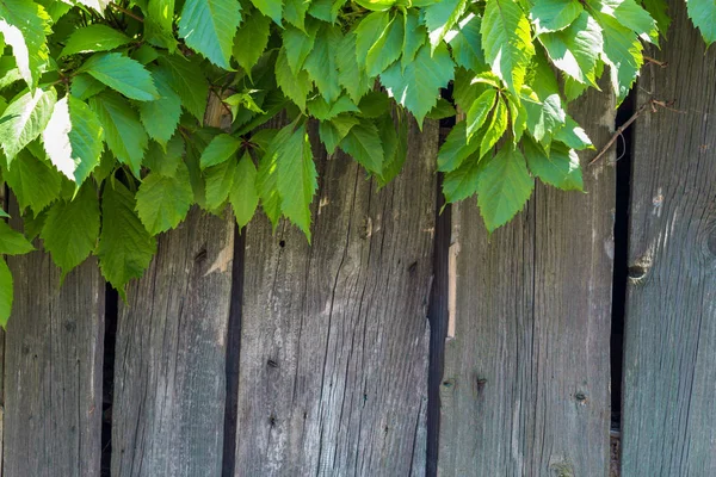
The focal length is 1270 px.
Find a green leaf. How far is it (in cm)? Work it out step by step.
Position in the image: (295, 174)
Edges: (289, 124), (309, 241)
Size in the image = sqrt((309 - 289)**2 + (241 - 124)**2) = 119 px
Physical size ~ 10.5 cm
Depth = focal length * physical size / size in the image = 1270 * 10.5 / 119 = 112.1 cm
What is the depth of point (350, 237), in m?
1.301
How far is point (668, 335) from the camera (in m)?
1.267
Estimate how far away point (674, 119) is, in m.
1.264
